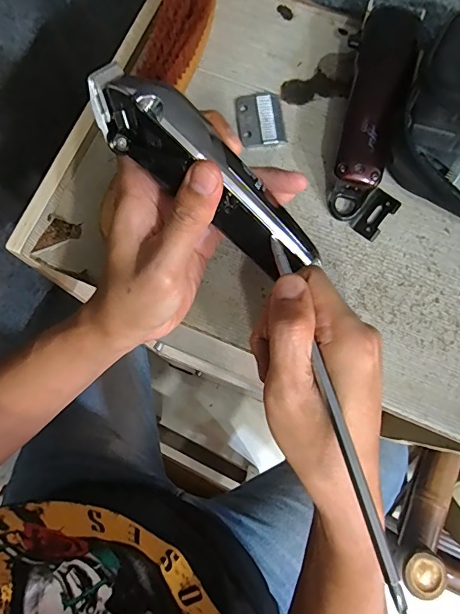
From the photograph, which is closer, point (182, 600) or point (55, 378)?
point (55, 378)

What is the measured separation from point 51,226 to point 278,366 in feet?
0.747

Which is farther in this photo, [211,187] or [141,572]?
[141,572]

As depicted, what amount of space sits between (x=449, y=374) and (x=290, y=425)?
0.499 feet

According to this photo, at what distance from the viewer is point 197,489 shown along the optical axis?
0.656 meters

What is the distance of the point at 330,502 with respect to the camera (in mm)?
232

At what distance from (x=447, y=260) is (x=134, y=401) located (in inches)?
19.10

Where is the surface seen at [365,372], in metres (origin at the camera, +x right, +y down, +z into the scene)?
(0.068, 0.033, 0.218)

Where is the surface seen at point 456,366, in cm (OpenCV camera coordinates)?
(16.3, 4.2, 31.0)

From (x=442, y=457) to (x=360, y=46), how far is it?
2.214ft

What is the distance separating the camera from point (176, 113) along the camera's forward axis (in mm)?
224

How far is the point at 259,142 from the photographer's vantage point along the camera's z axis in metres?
0.350

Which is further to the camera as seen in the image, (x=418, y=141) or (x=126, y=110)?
(x=418, y=141)

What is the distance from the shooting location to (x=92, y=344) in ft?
0.921

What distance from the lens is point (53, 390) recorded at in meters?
0.309

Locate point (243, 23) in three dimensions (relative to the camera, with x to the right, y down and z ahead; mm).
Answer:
(11, -247, 376)

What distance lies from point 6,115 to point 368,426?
59.9 cm

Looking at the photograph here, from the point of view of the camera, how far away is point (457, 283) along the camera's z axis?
0.324 m

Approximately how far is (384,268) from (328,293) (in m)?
0.117

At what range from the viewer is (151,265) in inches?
9.45

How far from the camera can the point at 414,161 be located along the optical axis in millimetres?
311

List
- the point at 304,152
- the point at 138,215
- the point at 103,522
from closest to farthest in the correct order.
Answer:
the point at 138,215, the point at 304,152, the point at 103,522

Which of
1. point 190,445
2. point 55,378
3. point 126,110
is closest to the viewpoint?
point 126,110
